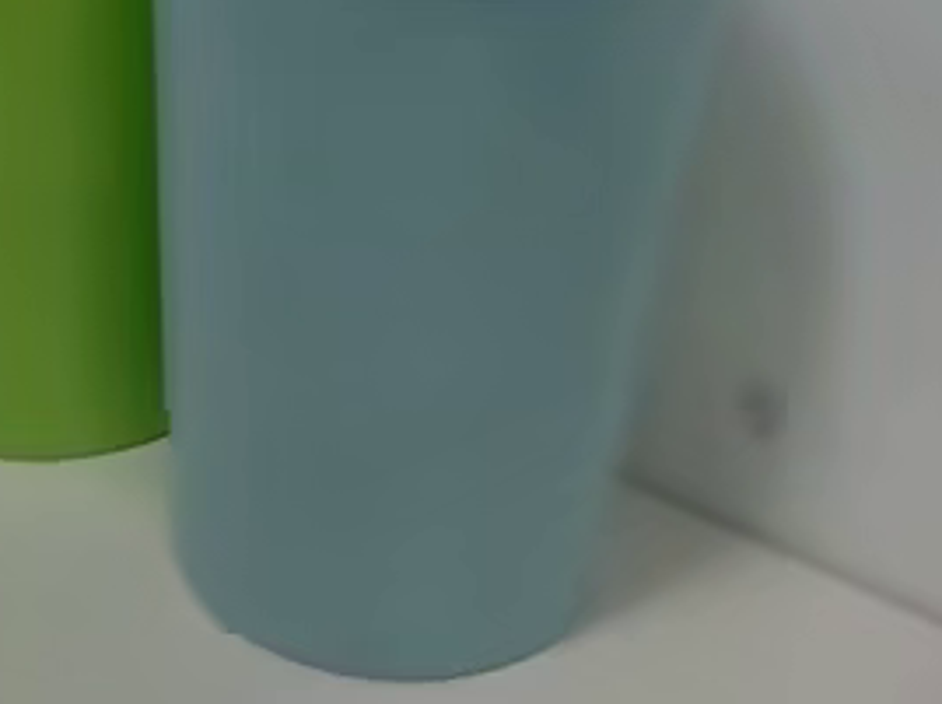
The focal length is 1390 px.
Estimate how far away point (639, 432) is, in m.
0.519
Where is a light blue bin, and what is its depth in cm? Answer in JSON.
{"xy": [421, 180], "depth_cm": 33.9}
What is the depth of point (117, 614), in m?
0.448
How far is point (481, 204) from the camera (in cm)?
34.2
